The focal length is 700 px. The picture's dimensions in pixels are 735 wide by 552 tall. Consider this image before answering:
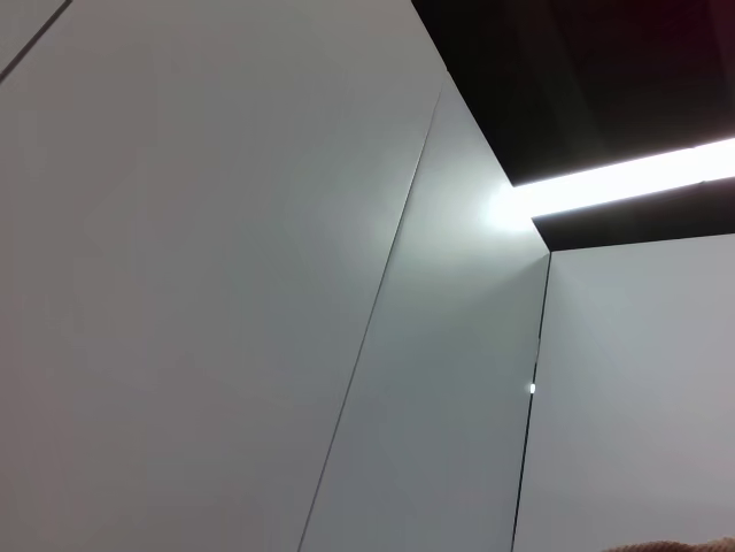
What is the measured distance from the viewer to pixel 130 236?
50.2cm

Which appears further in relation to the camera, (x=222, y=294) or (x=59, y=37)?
(x=222, y=294)

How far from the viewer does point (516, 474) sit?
104.3 centimetres

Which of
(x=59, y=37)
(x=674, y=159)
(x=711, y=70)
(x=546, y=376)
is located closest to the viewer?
(x=59, y=37)

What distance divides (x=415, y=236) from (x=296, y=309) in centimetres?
25.8

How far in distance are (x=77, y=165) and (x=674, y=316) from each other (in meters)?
0.907

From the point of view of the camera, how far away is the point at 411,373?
0.817 meters

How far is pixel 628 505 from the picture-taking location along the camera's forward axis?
37.04 inches

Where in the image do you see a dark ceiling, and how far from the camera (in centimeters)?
(597, 69), 221.7 centimeters

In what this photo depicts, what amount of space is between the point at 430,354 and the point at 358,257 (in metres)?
0.185

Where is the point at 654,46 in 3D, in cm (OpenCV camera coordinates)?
(85.9, -68.0, 206.4)

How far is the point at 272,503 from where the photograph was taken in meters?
0.594

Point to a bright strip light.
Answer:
[620, 185]

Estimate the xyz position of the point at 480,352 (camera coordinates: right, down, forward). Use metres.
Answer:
(0.171, 0.103, 0.988)

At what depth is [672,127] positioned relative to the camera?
2342 millimetres

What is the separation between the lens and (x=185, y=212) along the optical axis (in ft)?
1.797

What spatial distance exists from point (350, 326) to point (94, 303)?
0.302 meters

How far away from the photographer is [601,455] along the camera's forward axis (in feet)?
3.296

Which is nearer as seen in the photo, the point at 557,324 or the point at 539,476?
the point at 539,476
